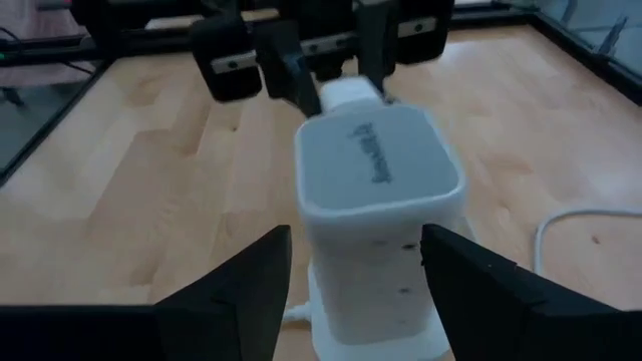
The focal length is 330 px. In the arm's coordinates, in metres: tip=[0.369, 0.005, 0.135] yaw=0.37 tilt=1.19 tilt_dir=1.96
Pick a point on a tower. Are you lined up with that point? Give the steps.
Tower: at (381, 191)
Spot straight below the gripper: (354, 236)
Error right in the image ~ 0.010 m
Error up in the image ~ 0.013 m
Image right, in the arm's axes = (cos(yaw), sin(yaw)) = (cos(0.37), sin(0.37)) = (0.932, 0.362)
Image up, in the arm's axes = (-sin(yaw), cos(yaw)) = (-0.362, 0.932)
Move = error right * image right + error up * image up = 0.010 * (0.932, 0.362) + 0.013 * (-0.362, 0.932) = (0.005, 0.016) m
Target = tip + move = (0.369, 0.005) + (0.005, 0.016) = (0.374, 0.021) m
Length of the move = sqrt(0.005**2 + 0.016**2) = 0.017 m
Lined up (within 0.02 m)? 0.017 < 0.02, so yes
